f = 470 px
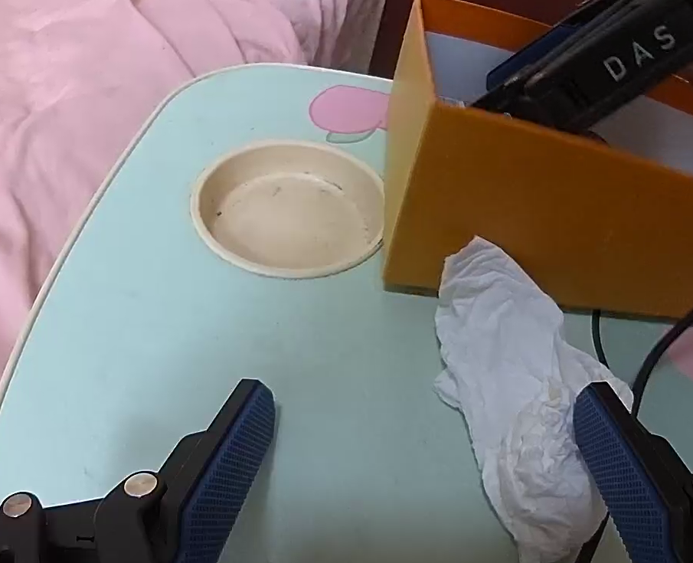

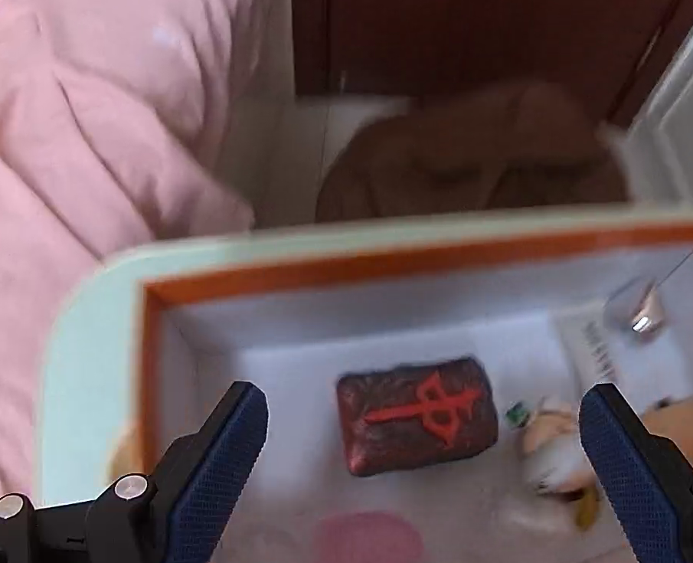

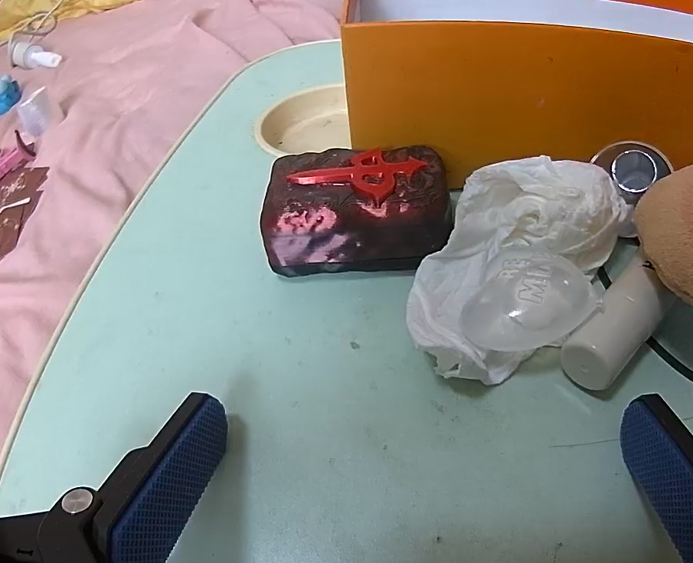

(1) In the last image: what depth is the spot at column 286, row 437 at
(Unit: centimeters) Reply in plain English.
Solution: That's 11.9 centimeters.
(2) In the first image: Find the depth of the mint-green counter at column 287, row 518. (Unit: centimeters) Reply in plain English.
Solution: Maybe 10.9 centimeters.
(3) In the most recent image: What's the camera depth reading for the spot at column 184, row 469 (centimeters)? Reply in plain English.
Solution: 9.3 centimeters.
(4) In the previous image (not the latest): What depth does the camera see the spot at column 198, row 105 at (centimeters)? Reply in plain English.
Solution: I'd estimate 40.6 centimeters.
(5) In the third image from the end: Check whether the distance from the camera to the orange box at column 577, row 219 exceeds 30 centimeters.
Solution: no
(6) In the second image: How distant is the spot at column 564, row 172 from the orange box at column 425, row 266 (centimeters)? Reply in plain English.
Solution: Around 58.0 centimeters.
